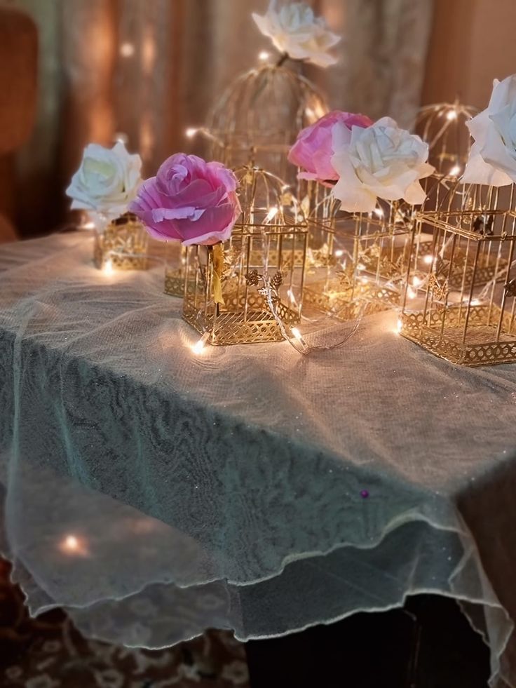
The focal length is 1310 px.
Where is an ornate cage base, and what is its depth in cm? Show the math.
Position in the image: (239, 320)
Edges: (183, 318), (298, 322)
Apparent size = √((298 − 183)² + (322 − 318)²) = 115 px
Real size ≈ 10.3 cm
Depth = focal length × real size ÷ apparent size = 1310 × 10.3 ÷ 115 = 117.3 cm
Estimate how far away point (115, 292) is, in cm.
127.6
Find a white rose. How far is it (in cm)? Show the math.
Position in the image: (378, 165)
Edges: (334, 169), (430, 165)
Apparent size = √((430 − 334)² + (169 − 165)²) = 96 px
Real size ≈ 8.3 cm
Depth = focal length × real size ÷ apparent size = 1310 × 8.3 ÷ 96 = 113.3 cm
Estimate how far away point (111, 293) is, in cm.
127.2
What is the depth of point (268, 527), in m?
1.008
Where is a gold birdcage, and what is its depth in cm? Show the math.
Position in the image: (250, 268)
Edges: (223, 343), (281, 180)
Apparent size = √((281 − 223)² + (343 − 180)²) = 173 px
Real size ≈ 15.8 cm
Depth = focal length × real size ÷ apparent size = 1310 × 15.8 ÷ 173 = 119.6 cm
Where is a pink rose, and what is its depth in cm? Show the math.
Position in the image: (188, 200)
Edges: (130, 203), (238, 200)
Apparent size = √((238 − 130)² + (203 − 200)²) = 108 px
Real size ≈ 9.0 cm
Depth = focal length × real size ÷ apparent size = 1310 × 9.0 ÷ 108 = 109.2 cm
